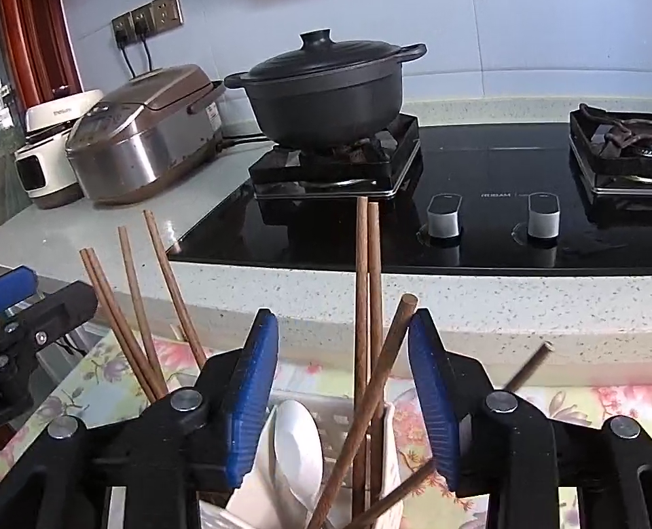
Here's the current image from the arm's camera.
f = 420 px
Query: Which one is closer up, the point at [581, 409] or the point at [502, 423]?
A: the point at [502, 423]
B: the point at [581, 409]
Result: A
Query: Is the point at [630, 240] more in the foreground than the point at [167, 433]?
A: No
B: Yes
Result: A
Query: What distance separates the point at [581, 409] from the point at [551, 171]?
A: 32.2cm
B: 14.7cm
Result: A
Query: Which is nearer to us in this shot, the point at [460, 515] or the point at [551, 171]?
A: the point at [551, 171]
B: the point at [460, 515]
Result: B
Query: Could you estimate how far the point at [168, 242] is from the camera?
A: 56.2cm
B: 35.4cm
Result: A
